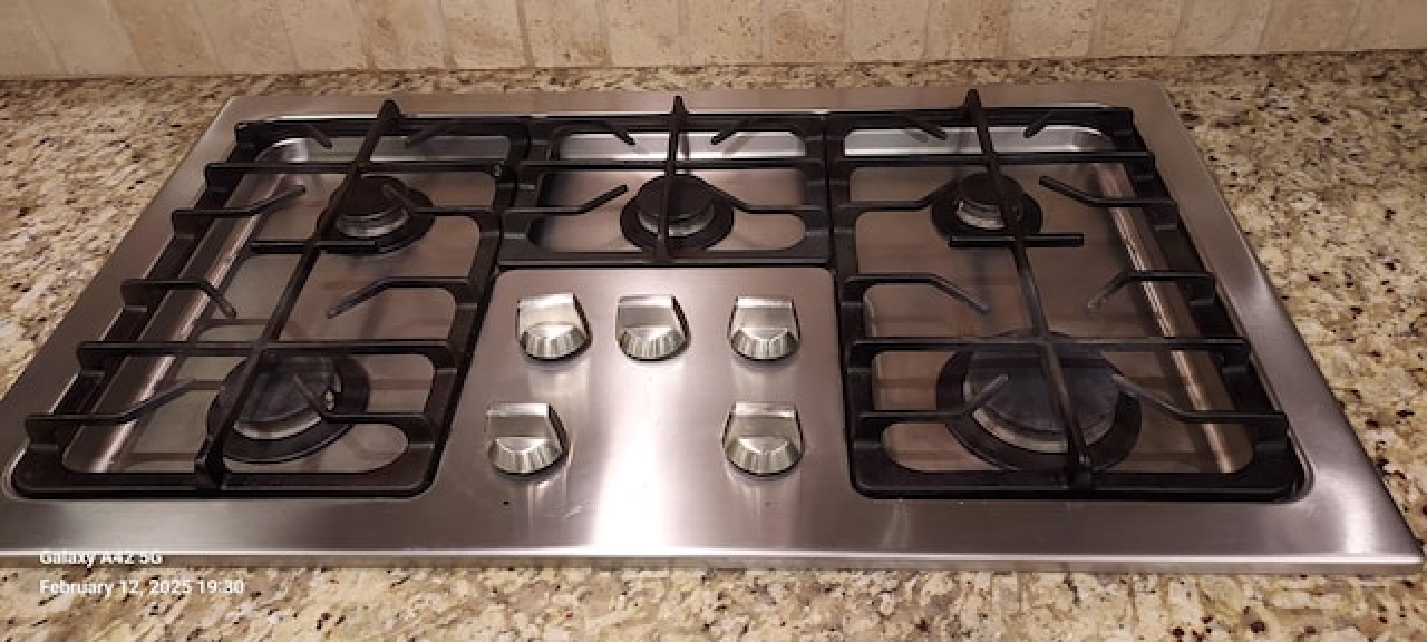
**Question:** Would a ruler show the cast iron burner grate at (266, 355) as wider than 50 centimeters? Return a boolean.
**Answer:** false

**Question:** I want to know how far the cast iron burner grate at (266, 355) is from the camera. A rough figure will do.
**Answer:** It's about 104 centimeters away.

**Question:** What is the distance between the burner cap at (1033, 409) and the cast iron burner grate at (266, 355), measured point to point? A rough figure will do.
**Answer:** Around 55 centimeters, point to point.

